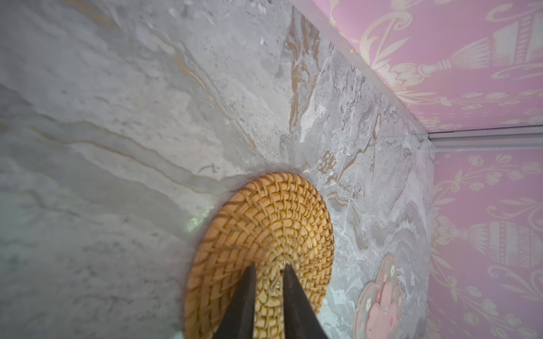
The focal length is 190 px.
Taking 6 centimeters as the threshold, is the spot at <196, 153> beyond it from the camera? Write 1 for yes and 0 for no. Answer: 1
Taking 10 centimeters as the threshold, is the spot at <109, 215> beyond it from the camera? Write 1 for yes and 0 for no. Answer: 0
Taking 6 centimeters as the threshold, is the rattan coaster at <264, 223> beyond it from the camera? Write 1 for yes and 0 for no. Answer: 1
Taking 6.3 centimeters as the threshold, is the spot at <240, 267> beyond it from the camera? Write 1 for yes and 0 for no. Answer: 1
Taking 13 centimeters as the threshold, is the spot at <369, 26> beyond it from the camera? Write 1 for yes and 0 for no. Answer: 1
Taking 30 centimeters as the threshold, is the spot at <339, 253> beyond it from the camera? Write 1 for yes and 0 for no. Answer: 0
